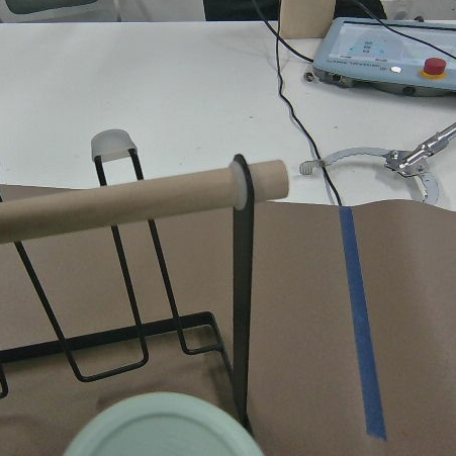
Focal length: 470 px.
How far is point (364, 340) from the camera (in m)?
0.306
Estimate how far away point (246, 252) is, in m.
0.175
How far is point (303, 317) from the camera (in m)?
0.323
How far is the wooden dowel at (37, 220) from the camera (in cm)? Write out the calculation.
True span ≈ 1.3 cm
Endpoints: (33, 197), (40, 236)
Apparent span = √((40 − 33)² + (236 − 197)²) = 40 px
Depth = focal length × true span ÷ apparent span = 470 × 1.3 ÷ 40 = 15.3 cm
